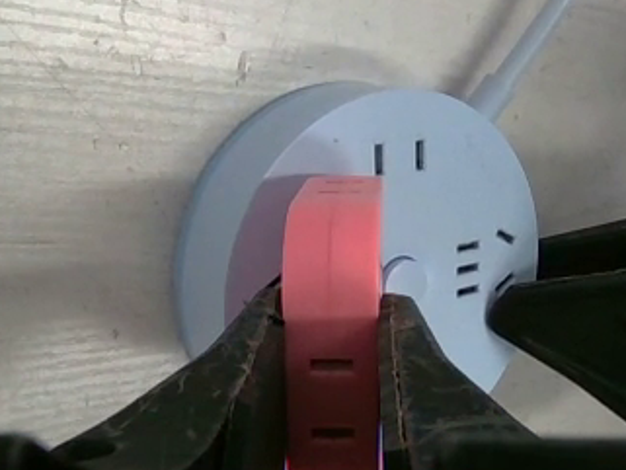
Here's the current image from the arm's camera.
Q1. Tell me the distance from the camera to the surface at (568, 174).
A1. 0.264 m

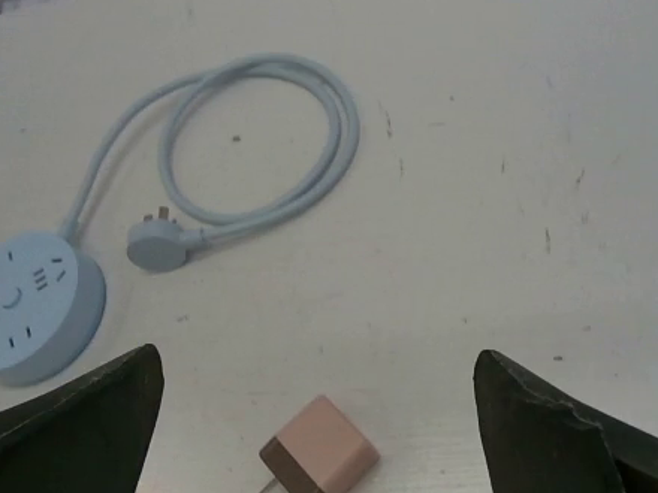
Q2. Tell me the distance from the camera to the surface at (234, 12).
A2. 0.508 m

